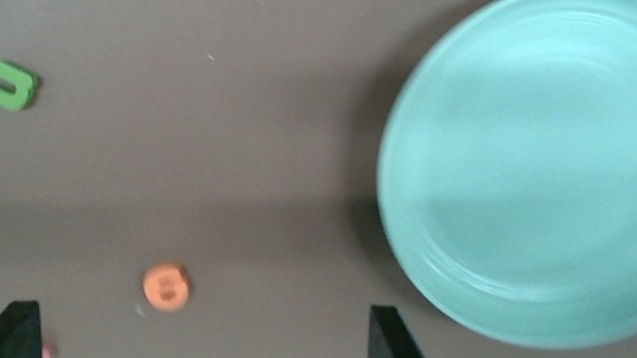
Determine how far the end effector tips are from the green plate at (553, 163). [cm]
23.3cm
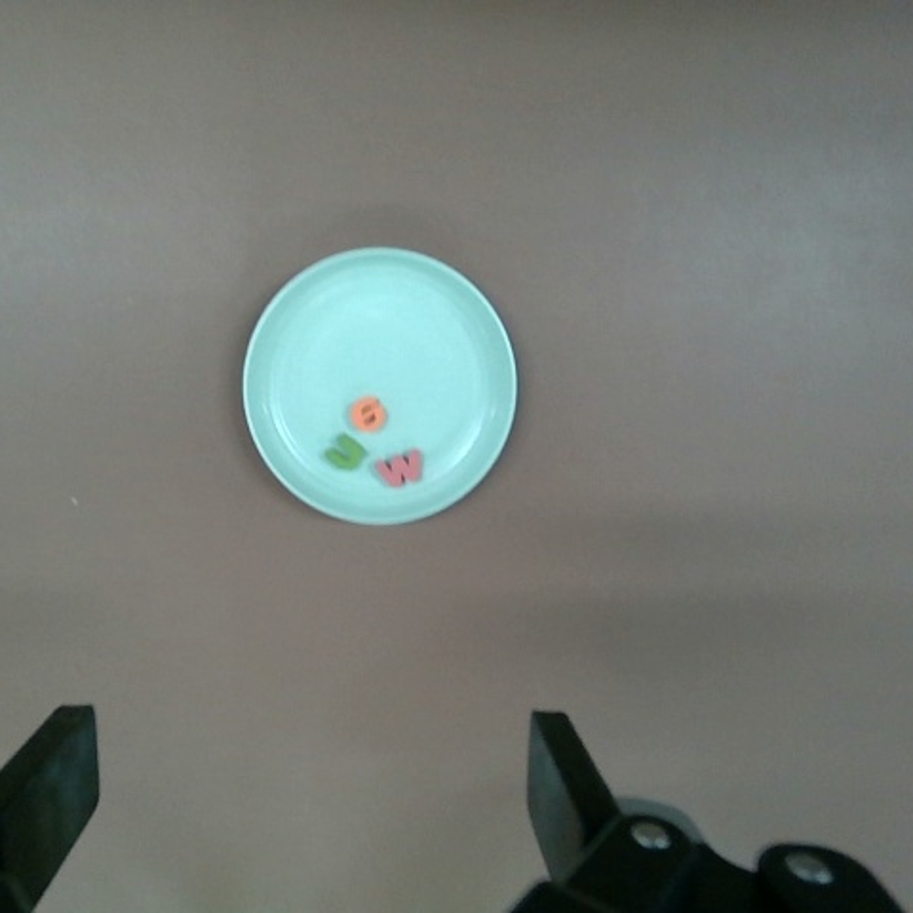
Determine how far the end effector tips are from the green plate at (326, 324). [cm]
41.4cm
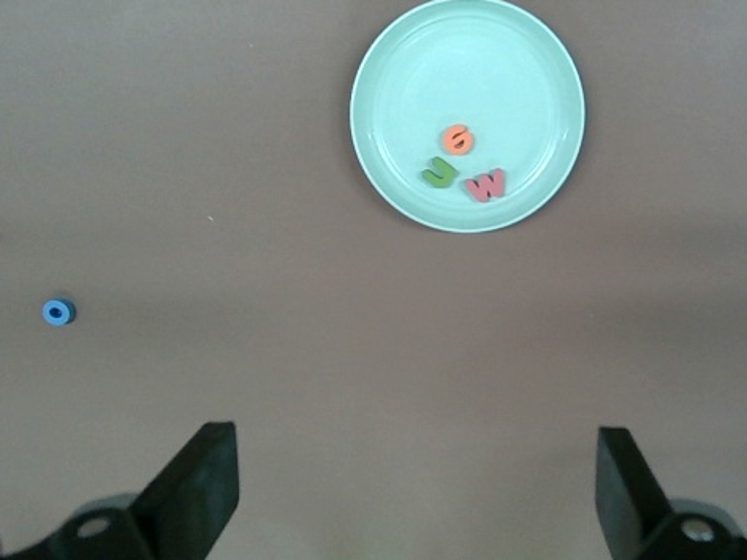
Determine how far the end effector tips are from the green plate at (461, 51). [cm]
41.4cm
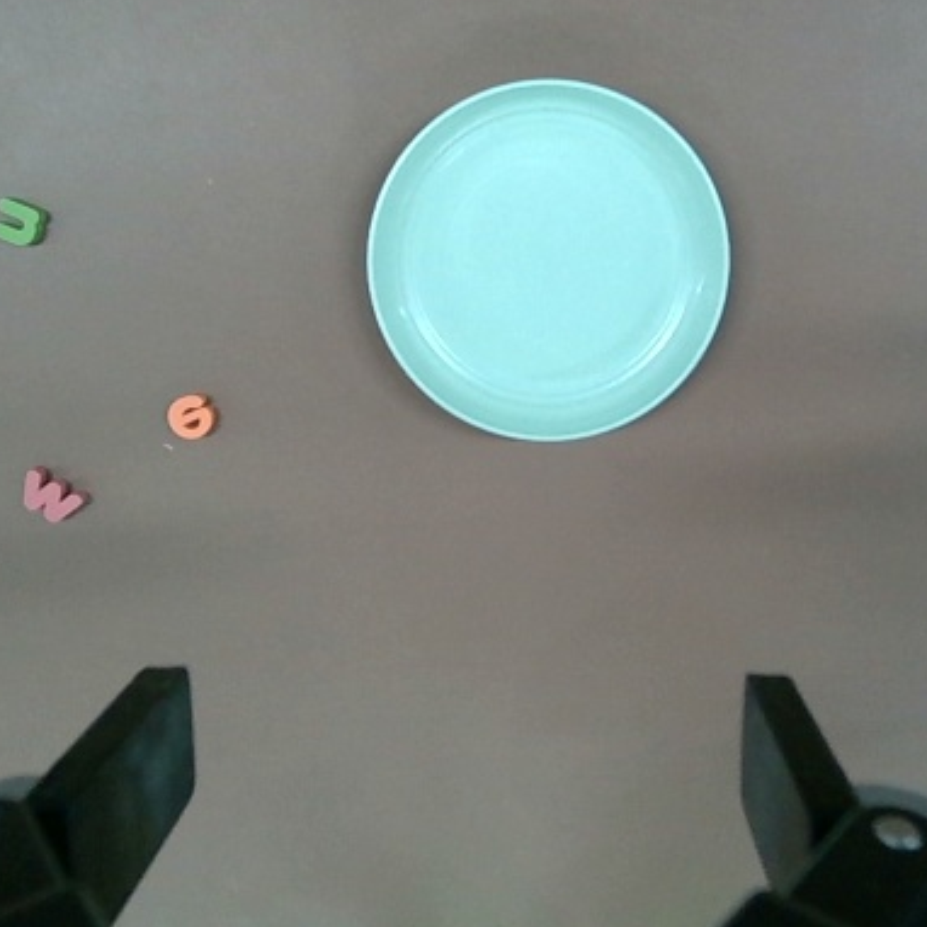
Determine how far the end effector tips are from the green plate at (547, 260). [cm]
38.8cm
